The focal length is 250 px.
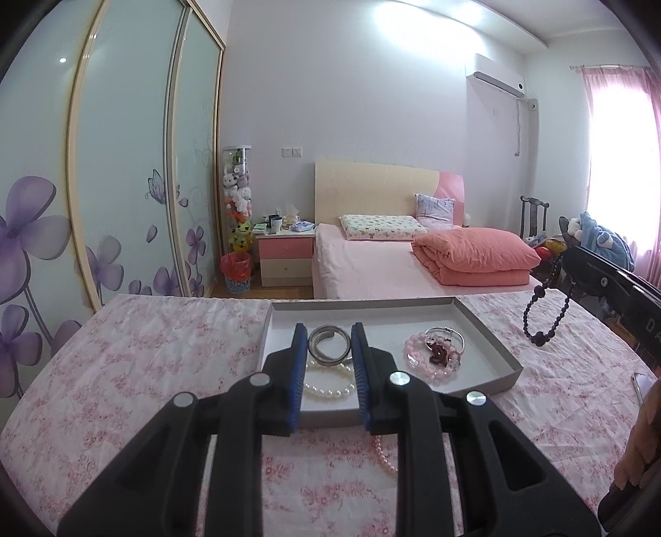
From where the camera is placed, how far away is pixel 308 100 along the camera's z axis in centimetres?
186.7

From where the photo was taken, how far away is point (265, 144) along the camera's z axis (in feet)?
6.50

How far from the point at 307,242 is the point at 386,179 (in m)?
0.92

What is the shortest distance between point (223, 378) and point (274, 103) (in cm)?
225.7

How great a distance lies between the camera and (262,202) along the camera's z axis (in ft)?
7.12

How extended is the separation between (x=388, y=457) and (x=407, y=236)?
5.915 feet

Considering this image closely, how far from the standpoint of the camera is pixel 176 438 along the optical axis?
0.04 meters

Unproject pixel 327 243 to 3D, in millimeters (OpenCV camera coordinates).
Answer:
(-15, -178, 1760)

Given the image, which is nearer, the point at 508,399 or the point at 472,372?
the point at 508,399

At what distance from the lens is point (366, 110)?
1.94m

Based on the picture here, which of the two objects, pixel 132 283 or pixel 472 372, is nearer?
pixel 472 372

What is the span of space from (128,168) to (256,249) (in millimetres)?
1318

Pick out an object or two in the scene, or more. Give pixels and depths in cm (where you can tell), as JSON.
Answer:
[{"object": "pink flowered tablecloth", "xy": [145, 372], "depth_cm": 25.7}, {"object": "bed", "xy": [372, 269], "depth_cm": 139.7}, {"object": "pink pearl strand", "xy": [382, 455]}, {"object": "phone", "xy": [643, 384]}, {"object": "white pearl bracelet", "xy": [331, 386]}, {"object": "shallow grey tray", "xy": [484, 333], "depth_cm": 32.9}]

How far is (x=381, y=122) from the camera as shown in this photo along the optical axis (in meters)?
2.00

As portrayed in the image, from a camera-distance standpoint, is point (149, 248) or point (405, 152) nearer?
point (149, 248)

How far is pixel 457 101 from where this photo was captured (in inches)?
76.33

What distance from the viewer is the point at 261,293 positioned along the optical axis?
1995 millimetres

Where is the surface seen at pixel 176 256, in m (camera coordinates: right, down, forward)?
(-0.955, -0.082, 1.376)
